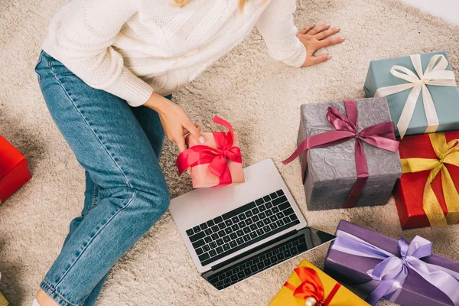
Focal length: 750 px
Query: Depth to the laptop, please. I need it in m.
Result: That's 1.92 m.
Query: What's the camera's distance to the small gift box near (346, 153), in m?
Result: Roughly 1.80 m.
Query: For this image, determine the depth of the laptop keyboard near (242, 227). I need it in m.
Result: Close to 1.92 m.
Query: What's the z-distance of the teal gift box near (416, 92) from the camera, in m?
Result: Its depth is about 1.89 m.
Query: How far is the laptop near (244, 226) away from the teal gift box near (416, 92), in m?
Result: Roughly 0.55 m.
